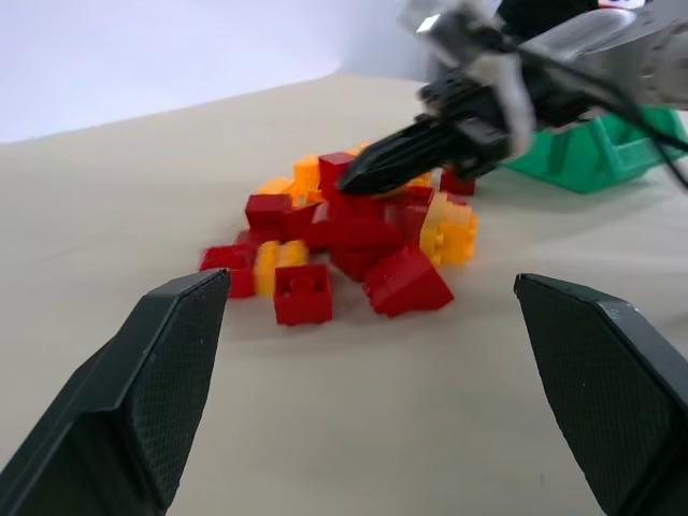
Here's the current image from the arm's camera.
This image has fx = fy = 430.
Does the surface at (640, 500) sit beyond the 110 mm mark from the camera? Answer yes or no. No
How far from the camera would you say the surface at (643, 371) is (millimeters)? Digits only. 62
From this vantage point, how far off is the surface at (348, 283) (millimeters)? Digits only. 271
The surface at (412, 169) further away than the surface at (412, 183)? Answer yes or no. No
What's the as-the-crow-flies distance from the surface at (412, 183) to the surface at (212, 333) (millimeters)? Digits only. 244
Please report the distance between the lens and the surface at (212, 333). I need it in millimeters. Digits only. 90
